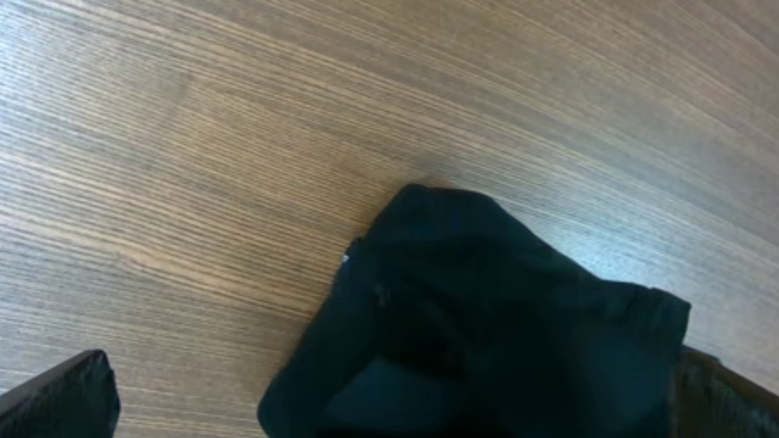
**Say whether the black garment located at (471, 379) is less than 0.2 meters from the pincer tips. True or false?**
false

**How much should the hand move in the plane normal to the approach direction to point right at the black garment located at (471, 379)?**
0.045 meters right; 0.183 meters down

